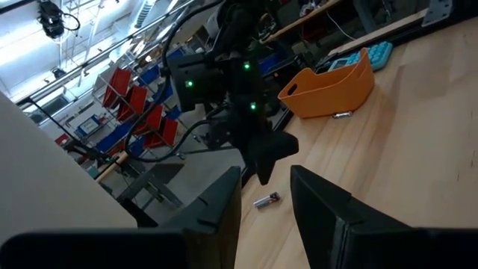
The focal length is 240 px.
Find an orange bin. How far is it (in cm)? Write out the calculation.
Position in the image: (329, 89)
Edges: (285, 105), (373, 74)
Size in the image = sqrt((373 - 285)**2 + (105 - 74)**2) = 93 px
Actual size ~ 20.2 cm
Distance = focal length * actual size / size in the image = 240 * 20.2 / 93 = 52.1 cm
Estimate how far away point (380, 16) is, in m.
2.799
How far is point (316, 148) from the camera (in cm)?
48.6
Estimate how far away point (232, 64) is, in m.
0.336
